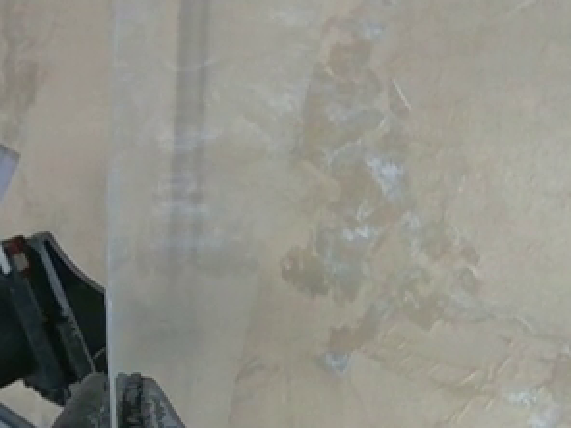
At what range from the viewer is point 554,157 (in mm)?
361

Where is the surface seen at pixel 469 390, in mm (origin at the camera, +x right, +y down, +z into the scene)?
(80, 79, 389)

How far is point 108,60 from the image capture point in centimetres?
61.5

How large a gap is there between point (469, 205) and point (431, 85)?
0.194 feet

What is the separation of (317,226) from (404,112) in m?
0.079

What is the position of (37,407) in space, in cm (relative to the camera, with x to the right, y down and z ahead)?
(-21.6, 16.9, 70.2)

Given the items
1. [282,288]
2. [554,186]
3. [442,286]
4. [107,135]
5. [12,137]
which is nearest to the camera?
[554,186]

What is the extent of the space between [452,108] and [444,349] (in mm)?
109

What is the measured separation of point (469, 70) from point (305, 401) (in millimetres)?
193

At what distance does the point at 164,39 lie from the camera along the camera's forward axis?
22.20 inches

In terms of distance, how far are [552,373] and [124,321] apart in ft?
0.931

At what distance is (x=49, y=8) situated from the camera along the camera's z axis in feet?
2.247

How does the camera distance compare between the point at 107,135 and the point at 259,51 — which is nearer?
the point at 259,51

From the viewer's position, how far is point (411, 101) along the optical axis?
16.24 inches

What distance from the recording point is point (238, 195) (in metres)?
0.504

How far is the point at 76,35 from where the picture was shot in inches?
25.62

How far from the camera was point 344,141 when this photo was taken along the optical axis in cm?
44.4

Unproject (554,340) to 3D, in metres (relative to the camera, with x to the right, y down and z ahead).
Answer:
(0.106, 0.051, 0.360)

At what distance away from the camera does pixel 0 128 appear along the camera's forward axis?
0.760 m

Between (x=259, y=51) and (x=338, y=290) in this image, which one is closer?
(x=338, y=290)

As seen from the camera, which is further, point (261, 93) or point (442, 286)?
point (261, 93)

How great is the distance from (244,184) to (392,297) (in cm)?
12.5

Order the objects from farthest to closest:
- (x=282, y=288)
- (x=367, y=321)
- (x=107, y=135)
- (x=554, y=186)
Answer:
1. (x=107, y=135)
2. (x=282, y=288)
3. (x=367, y=321)
4. (x=554, y=186)
